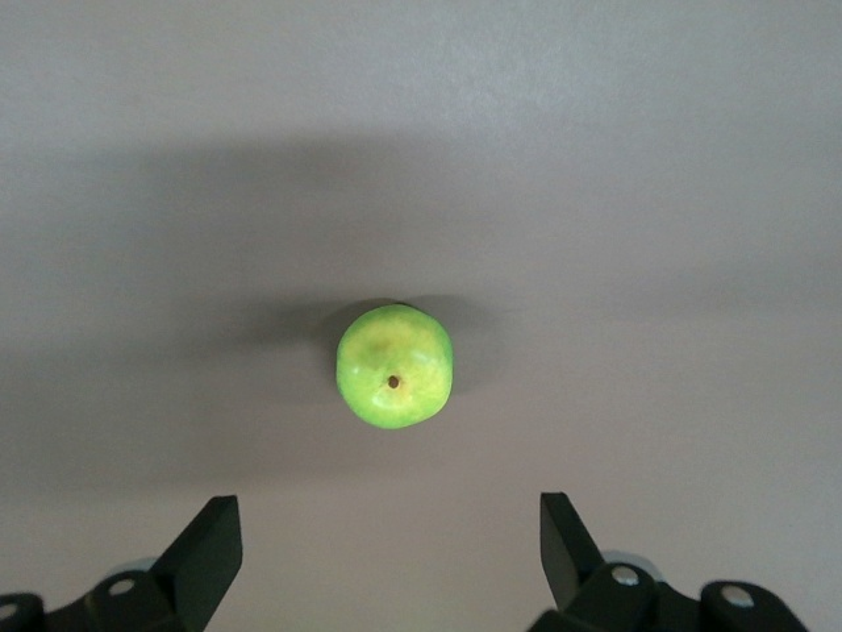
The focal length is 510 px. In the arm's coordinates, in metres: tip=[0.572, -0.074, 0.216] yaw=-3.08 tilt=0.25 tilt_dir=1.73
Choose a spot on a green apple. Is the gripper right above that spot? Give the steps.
Green apple: at (396, 349)
Spot straight below the gripper: (397, 308)
Gap right in the image: about -0.001 m
Gap up in the image: about -0.019 m
Image right, in the arm's axes = (cos(yaw), sin(yaw)) = (cos(-3.08), sin(-3.08)) = (-0.998, -0.062)
Image up, in the arm's axes = (-sin(yaw), cos(yaw)) = (0.062, -0.998)
Move = gap right * image right + gap up * image up = -0.001 * (-0.998, -0.062) + (-0.019) * (0.062, -0.998) = (0.000, 0.019) m
New position = tip + move = (0.572, -0.074) + (0.000, 0.019) = (0.572, -0.055) m
Distance to move = sqrt(0.000^2 + 0.019^2) = 0.019 m
Lined up (within 0.02 m)? 0.019 < 0.02, so yes
